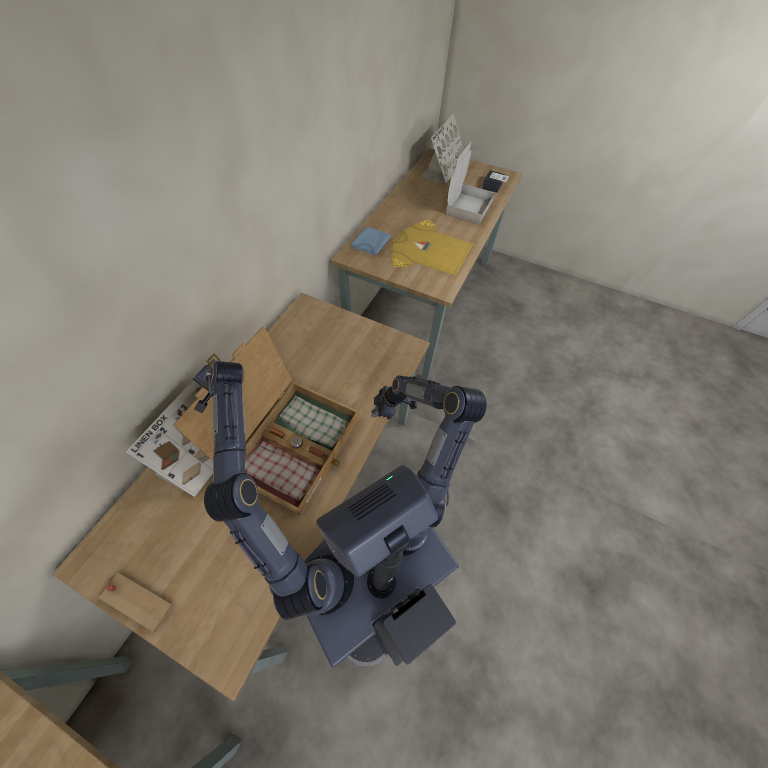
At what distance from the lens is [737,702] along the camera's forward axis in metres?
1.743

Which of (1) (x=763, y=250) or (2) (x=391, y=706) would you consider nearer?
(2) (x=391, y=706)

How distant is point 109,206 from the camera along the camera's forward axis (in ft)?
3.181

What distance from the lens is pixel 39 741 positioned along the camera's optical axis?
101.1cm

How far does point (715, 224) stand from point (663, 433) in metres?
1.520

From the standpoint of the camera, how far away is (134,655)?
1.763m

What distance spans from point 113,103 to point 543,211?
301.5 cm

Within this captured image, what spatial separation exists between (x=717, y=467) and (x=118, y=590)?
3231mm

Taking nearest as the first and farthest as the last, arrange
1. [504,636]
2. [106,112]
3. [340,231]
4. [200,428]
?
[106,112]
[200,428]
[504,636]
[340,231]

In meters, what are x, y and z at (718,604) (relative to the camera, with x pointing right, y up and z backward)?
(1.762, -1.162, -1.962)

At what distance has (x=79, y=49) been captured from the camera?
2.605 feet

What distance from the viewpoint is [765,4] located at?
1850 millimetres

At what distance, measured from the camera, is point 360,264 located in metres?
2.119

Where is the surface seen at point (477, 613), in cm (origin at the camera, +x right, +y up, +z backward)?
(47.8, -117.3, -190.3)

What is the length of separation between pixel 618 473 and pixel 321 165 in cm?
245.5

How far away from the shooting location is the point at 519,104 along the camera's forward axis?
2593mm

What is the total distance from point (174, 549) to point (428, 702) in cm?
135.2

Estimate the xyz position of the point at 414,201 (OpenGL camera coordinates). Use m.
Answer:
(0.203, 1.216, -2.482)

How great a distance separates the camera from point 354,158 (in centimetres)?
198.0

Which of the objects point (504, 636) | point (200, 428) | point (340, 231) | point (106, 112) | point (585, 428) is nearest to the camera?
point (106, 112)

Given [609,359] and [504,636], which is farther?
[609,359]

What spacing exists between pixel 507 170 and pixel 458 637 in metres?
3.015

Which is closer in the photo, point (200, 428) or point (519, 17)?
point (200, 428)
